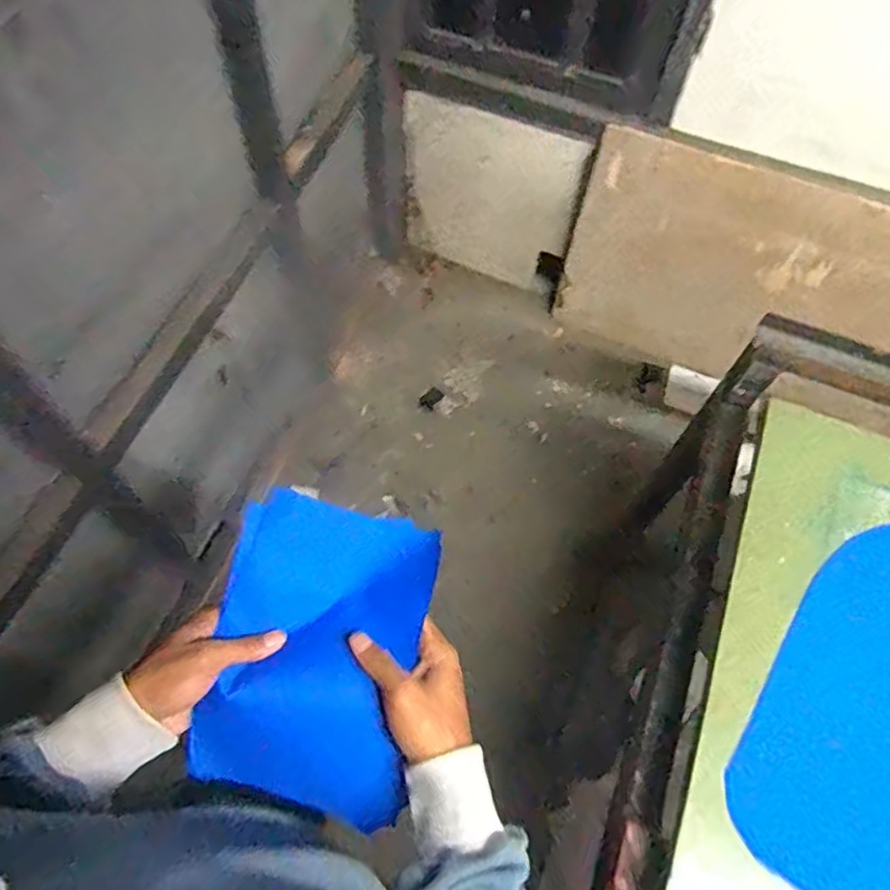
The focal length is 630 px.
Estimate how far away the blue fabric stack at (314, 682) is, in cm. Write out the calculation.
Edges: (360, 513), (288, 801)
Real size ≈ 23.1 cm
Apparent size = √((360 − 288)² + (801 − 513)²) = 297 px
Distance from the camera = focal length × real size ÷ apparent size = 630 × 23.1 ÷ 297 = 49.0 cm
